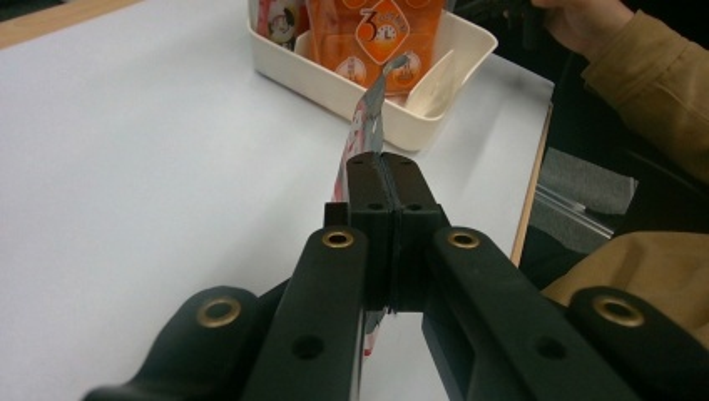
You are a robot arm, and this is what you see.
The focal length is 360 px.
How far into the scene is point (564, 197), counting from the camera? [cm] Estimated at 144.2 centimetres.
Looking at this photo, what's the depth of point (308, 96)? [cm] The camera is 38.3 centimetres from point (308, 96).
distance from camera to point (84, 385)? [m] Close to 0.198 metres.
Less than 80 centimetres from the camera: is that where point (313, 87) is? yes
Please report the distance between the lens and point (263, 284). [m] 0.256 metres.
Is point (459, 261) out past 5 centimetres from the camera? yes
